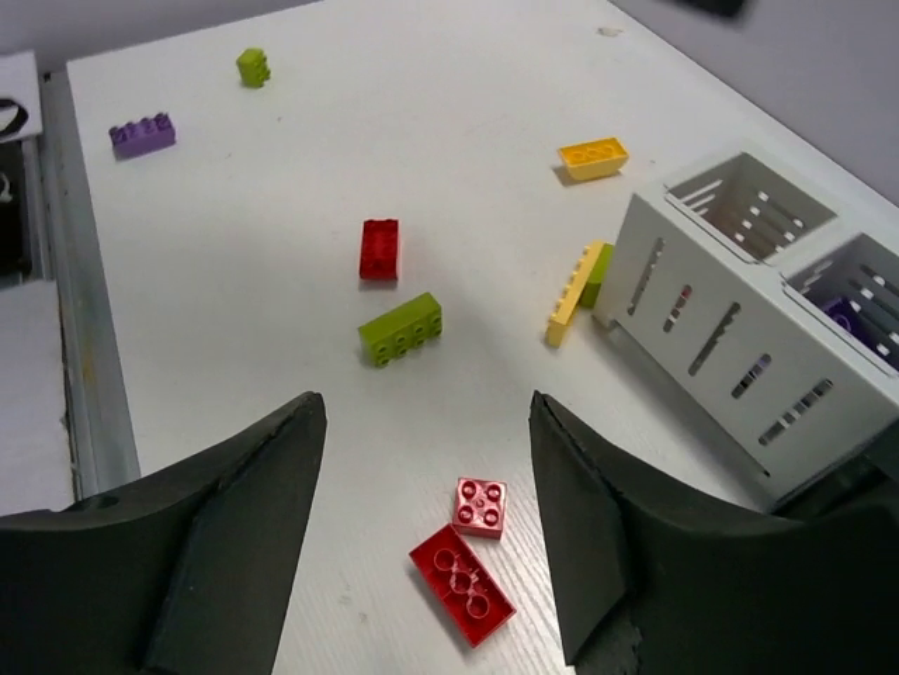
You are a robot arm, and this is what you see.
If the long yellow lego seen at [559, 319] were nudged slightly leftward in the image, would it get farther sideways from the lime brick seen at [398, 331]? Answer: no
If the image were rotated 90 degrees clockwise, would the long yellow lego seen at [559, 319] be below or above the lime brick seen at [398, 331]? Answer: below
